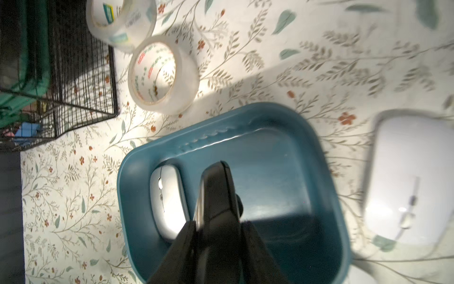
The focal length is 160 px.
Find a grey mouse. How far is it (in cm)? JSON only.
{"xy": [169, 207], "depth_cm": 22.9}
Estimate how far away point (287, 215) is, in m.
0.193
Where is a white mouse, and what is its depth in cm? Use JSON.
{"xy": [409, 204], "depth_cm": 14.0}
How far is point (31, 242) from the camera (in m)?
0.422
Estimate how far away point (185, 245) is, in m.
0.072
